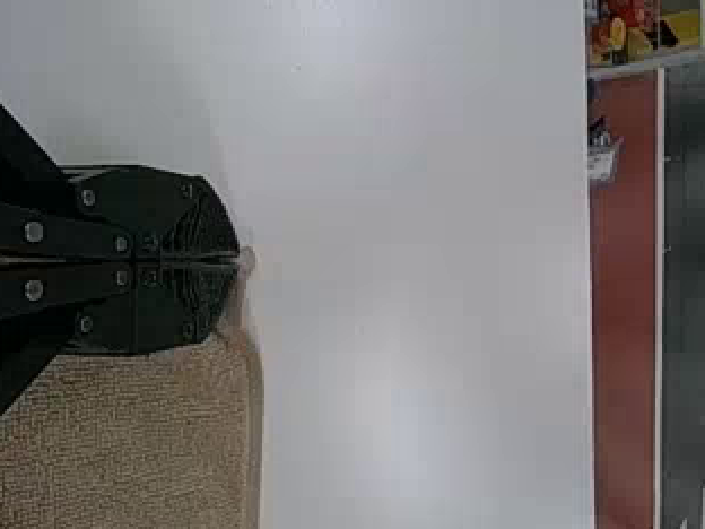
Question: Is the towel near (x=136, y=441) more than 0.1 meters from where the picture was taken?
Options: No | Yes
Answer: Yes

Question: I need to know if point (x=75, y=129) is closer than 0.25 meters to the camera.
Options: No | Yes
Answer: Yes

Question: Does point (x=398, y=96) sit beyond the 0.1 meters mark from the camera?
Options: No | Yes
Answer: Yes

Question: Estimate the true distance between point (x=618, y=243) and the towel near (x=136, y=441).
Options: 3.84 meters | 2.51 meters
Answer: 2.51 meters

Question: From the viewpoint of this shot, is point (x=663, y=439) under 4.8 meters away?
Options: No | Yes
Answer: Yes

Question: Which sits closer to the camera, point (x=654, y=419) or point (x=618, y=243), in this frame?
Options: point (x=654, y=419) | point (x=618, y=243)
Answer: point (x=618, y=243)

